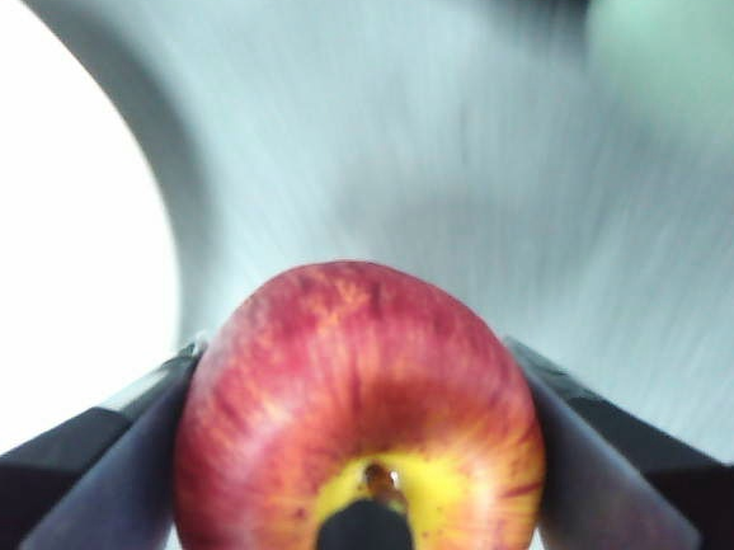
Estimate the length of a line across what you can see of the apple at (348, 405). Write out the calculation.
True span ≈ 6.0 cm
Endpoints: (184, 405), (532, 405)
Span in the image = 532 - 184 = 348 px
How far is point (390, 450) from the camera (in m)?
0.089
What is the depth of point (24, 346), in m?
0.204
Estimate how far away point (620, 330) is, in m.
0.212
